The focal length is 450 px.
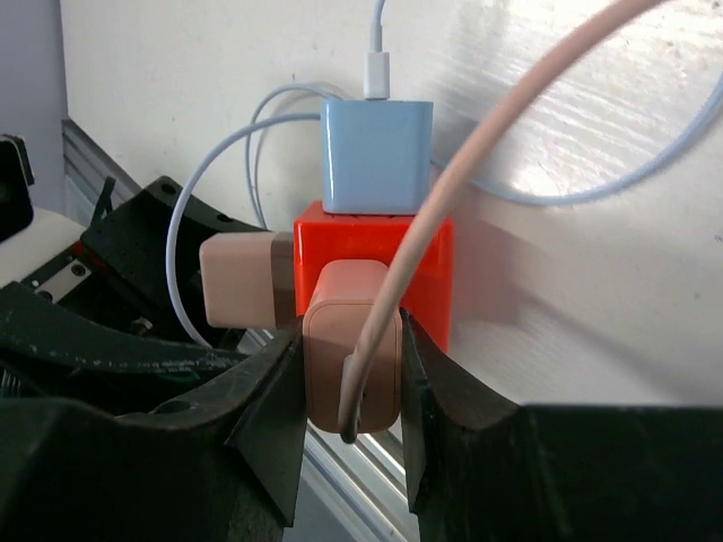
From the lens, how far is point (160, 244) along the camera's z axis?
0.220m

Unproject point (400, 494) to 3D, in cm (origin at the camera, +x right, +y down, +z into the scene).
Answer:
(1.8, 13.8, 26.9)

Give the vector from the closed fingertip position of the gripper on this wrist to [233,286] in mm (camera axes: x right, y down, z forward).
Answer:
(-53, -11, 39)

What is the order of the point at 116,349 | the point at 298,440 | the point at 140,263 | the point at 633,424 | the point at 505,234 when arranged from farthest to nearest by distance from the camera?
the point at 140,263 > the point at 505,234 > the point at 116,349 > the point at 298,440 > the point at 633,424

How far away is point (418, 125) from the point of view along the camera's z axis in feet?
0.518

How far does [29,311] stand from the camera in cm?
15.5

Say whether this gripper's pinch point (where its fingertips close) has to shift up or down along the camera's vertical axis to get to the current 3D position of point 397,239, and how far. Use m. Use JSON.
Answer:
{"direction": "up", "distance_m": 0.029}

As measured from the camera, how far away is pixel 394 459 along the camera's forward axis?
0.874 ft

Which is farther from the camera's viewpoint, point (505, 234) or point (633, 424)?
point (505, 234)

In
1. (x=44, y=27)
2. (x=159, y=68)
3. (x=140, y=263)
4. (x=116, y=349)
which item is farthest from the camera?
(x=44, y=27)

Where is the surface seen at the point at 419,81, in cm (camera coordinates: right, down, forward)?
(2.2, -8.4, 19.8)

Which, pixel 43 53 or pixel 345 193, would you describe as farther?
pixel 43 53

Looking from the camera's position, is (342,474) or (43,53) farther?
(43,53)

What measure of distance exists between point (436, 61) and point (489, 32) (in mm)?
26

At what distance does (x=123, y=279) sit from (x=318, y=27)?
16.0 cm

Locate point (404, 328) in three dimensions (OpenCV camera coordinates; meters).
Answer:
(0.010, 0.017, 0.129)

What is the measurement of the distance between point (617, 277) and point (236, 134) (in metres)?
0.234

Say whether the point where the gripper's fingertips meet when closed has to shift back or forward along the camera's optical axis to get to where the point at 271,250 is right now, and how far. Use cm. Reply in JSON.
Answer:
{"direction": "forward", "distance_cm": 3.4}

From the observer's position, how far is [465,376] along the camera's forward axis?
0.304ft

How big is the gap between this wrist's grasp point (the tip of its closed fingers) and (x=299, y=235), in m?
0.038

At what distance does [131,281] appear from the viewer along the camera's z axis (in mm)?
201

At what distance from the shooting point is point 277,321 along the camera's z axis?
7.47 inches

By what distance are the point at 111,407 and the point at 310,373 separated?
0.296ft

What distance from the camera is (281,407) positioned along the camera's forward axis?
0.337 feet

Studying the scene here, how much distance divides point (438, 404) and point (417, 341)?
1.57 inches

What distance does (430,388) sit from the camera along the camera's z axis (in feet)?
0.280

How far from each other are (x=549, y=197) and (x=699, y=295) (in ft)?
0.196
